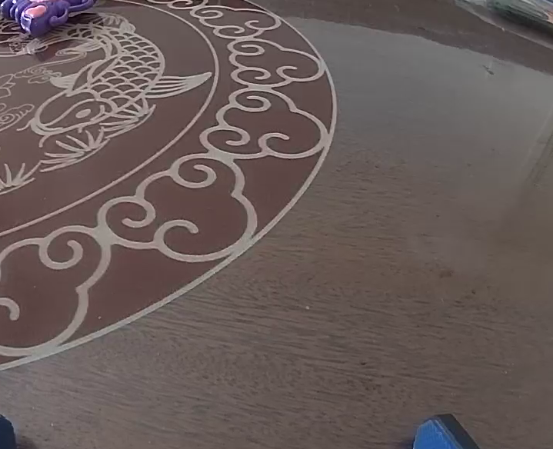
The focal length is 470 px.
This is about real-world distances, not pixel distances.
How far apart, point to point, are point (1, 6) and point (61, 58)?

Estimated: 3.0 inches.

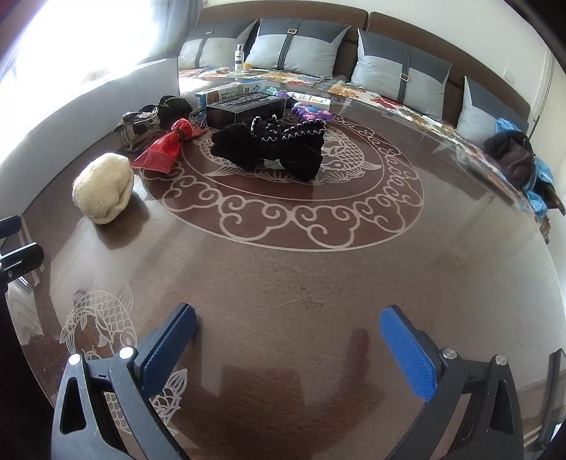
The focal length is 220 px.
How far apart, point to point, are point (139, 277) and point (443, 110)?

Estimated: 59.1 inches.

